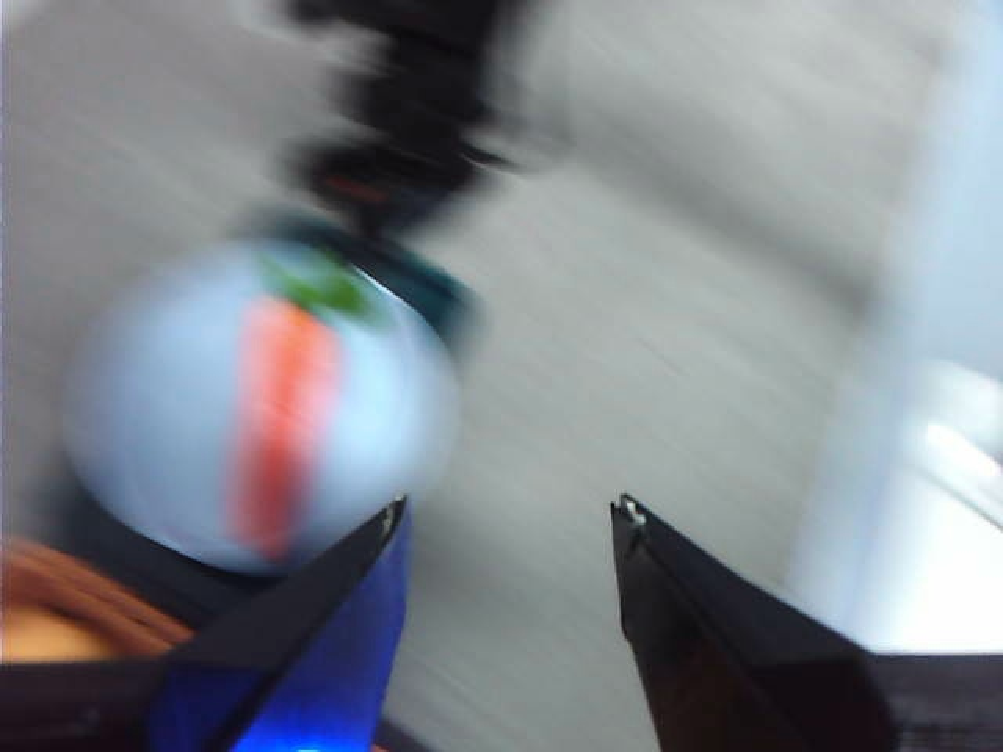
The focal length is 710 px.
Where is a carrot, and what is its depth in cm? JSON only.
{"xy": [290, 356], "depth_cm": 46.7}
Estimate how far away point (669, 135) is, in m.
0.580
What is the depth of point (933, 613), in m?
0.396
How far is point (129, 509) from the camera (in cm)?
41.5
